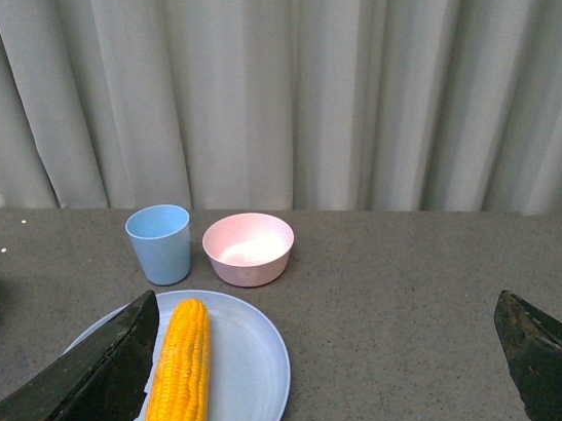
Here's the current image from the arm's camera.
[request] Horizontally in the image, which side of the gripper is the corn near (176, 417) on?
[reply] left
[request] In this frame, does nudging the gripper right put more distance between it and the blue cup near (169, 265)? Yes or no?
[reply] yes
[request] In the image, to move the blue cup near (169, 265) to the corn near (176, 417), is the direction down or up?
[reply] down
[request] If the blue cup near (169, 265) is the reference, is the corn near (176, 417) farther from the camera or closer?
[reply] closer
